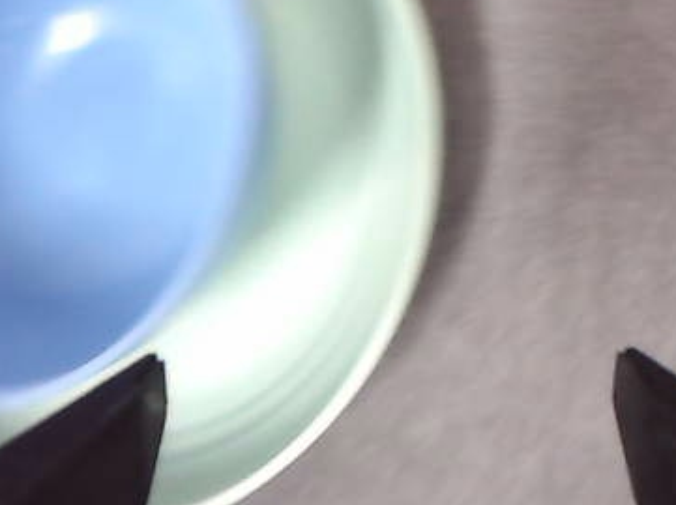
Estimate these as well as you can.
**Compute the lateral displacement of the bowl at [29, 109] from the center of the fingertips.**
Close to 11.3 cm left.

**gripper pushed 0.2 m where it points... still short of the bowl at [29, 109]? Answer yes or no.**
No

